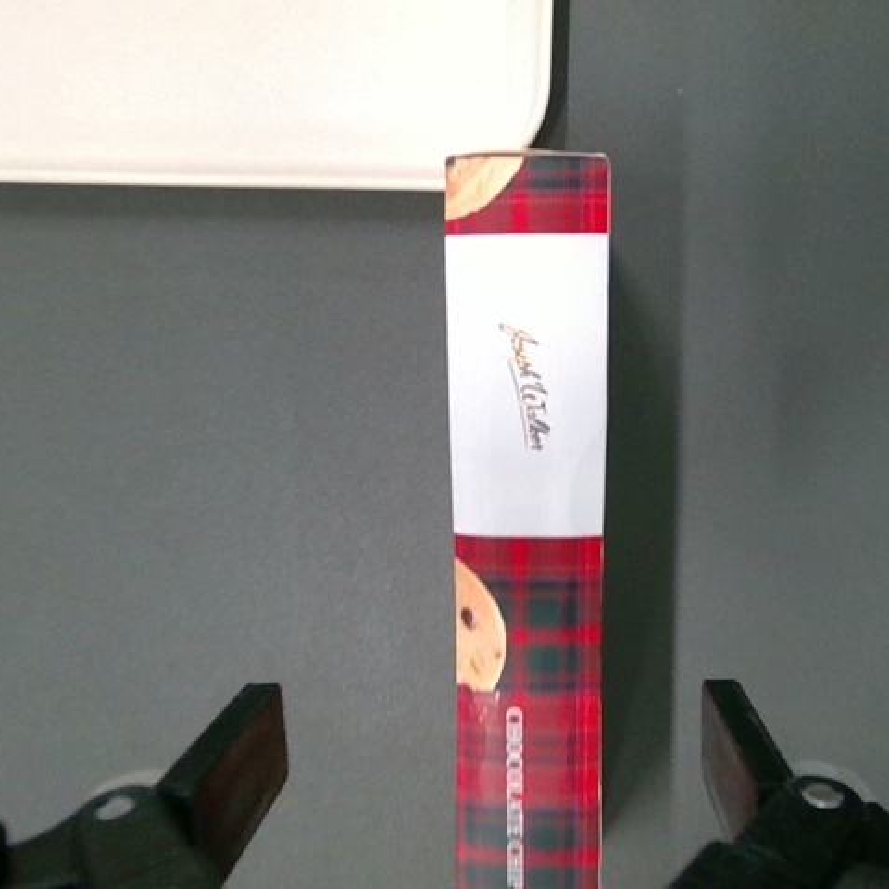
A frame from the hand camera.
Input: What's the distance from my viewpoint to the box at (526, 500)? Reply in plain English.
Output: Close to 17.6 centimeters.
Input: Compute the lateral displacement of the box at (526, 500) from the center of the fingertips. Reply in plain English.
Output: It comes to 0.9 centimeters to the right.
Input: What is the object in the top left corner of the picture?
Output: It is a flat, pale cream tray-like object with a rounded corner, only partly in view.
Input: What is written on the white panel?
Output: A signature reading Joseph Walker
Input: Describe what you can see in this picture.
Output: A long, narrow box with a red tartan pattern, a white panel and pictures of cookies lies on a dark grey surface. Part of a pale tray-like object with a rounded corner shows at the top left. The two dark fingers of a gripper reach in from the bottom corners.
